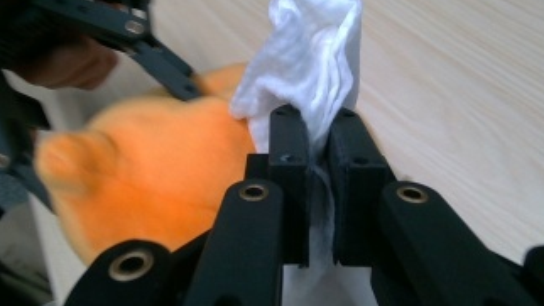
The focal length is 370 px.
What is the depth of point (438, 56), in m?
0.260
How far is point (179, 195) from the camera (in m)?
0.110
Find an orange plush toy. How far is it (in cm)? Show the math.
Pixel: (137, 173)
Endpoints: (54, 206), (252, 142)
Span in the image = √((252 − 54)² + (206 − 142)²) = 208 px
Real span ≈ 7.3 cm
Distance = focal length × real span / span in the image = 370 × 7.3 / 208 = 13.0 cm
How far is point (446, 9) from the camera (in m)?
0.288
